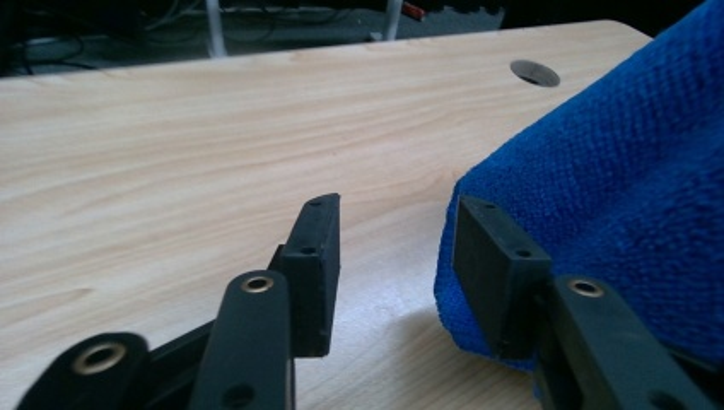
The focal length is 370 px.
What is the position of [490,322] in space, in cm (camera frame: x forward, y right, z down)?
(8.1, 2.8, 2.6)

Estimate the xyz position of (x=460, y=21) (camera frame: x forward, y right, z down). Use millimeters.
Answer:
(2123, 562, -1059)

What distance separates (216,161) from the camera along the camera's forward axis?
217 mm

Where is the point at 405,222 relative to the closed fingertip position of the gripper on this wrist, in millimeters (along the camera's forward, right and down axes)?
(94, 15, 2)

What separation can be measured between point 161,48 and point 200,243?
1582 mm

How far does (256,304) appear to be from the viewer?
6.4 centimetres

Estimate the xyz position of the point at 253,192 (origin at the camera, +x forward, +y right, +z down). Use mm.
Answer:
(207, -61, -7)

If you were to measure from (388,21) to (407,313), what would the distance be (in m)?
1.660

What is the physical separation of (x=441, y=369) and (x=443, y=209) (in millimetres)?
93

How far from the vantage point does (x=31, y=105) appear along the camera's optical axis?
0.739 feet

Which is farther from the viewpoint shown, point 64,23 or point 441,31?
point 441,31

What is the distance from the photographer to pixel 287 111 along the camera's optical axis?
0.260 meters

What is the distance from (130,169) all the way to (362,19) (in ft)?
6.335

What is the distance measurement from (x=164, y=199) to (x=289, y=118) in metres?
0.098

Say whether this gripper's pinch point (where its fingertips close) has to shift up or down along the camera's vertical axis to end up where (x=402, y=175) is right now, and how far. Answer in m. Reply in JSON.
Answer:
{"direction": "up", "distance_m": 0.027}

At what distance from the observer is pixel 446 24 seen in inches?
80.76

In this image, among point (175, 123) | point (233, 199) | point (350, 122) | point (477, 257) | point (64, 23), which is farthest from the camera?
point (64, 23)

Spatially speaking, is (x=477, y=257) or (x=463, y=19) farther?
(x=463, y=19)

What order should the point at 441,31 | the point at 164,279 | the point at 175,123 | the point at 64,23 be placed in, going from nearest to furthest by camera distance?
the point at 164,279 → the point at 175,123 → the point at 64,23 → the point at 441,31

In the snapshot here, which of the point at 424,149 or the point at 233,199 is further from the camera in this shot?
the point at 424,149

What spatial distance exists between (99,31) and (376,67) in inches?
53.50

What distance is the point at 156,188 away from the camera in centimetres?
19.8

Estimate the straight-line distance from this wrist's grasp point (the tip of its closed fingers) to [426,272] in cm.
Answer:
8.2

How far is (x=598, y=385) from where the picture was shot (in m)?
0.050

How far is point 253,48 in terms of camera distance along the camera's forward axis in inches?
60.69

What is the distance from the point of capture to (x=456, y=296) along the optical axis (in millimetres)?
145

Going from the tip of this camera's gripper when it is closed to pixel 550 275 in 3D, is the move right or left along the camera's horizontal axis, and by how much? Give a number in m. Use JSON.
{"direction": "right", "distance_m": 0.028}
